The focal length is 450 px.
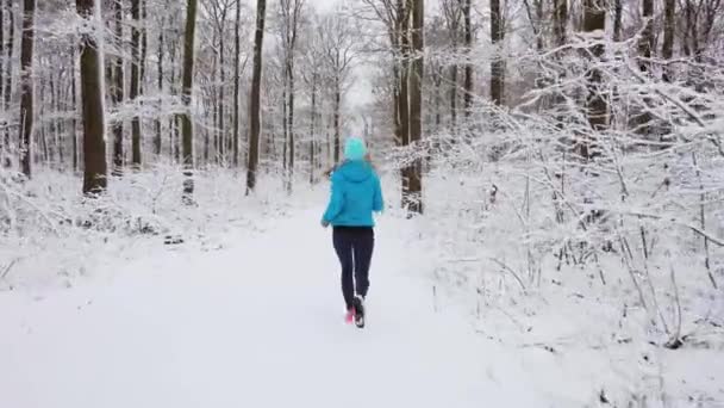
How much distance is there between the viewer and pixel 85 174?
8.78 meters

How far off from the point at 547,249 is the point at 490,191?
1466 mm

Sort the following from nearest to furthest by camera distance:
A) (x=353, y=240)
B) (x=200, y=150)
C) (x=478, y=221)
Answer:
1. (x=353, y=240)
2. (x=478, y=221)
3. (x=200, y=150)

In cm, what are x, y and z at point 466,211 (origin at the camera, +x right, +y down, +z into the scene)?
(217, 16, 948)

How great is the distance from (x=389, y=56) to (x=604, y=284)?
31.9 feet

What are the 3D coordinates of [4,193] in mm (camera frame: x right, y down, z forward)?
(-3934, -111, 5000)

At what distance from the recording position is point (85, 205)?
8.23 meters

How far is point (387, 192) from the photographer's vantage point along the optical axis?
874 inches

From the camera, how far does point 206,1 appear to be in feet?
69.3

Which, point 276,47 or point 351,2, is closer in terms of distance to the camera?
point 351,2

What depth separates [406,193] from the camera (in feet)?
42.7

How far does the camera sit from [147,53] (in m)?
20.0

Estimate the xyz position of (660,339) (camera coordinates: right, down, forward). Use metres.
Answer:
(2.41, 1.09, 3.68)

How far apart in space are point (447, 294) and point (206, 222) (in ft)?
24.2

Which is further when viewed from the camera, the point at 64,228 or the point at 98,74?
the point at 98,74

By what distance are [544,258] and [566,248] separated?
57 cm

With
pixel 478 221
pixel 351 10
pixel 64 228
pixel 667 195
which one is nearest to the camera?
pixel 667 195

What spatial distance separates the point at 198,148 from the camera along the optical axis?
129ft

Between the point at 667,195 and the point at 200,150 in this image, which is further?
the point at 200,150

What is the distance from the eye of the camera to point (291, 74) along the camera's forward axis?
25.9m

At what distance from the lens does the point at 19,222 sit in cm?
586

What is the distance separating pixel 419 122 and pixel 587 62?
8808 mm

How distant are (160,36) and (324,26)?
13.5m
